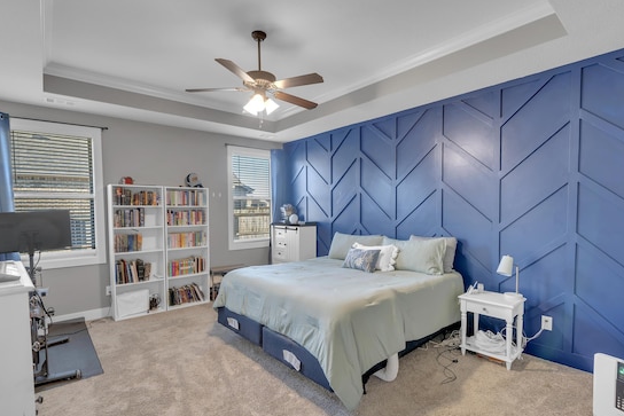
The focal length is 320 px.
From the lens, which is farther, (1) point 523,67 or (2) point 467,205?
(2) point 467,205

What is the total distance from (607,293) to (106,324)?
4.89m

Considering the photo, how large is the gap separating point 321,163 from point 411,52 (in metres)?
2.37

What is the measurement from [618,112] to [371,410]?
9.30ft

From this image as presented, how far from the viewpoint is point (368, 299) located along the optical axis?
237 centimetres

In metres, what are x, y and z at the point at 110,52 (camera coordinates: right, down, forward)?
(-1.81, -1.41, 2.99)

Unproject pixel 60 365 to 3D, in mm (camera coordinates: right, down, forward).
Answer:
(-2133, 1337, 2806)

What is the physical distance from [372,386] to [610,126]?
2.69 meters

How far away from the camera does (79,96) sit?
11.3 ft

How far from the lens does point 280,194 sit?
573cm

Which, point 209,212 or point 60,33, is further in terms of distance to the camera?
point 209,212

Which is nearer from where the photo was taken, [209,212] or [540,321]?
[540,321]

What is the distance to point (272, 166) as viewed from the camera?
565 cm

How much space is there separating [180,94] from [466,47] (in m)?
3.22

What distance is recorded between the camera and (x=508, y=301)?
2.62m

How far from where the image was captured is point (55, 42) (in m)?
2.82

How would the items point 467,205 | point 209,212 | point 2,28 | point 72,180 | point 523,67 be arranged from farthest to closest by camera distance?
1. point 209,212
2. point 72,180
3. point 467,205
4. point 523,67
5. point 2,28

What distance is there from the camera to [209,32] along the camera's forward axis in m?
2.64

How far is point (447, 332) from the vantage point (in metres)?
3.27

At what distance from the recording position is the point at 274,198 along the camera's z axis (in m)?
5.67

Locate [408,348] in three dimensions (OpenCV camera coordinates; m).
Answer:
(0.84, 1.21, 2.72)

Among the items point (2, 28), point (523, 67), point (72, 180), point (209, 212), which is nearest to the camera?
point (2, 28)

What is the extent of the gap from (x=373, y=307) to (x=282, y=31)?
90.0 inches
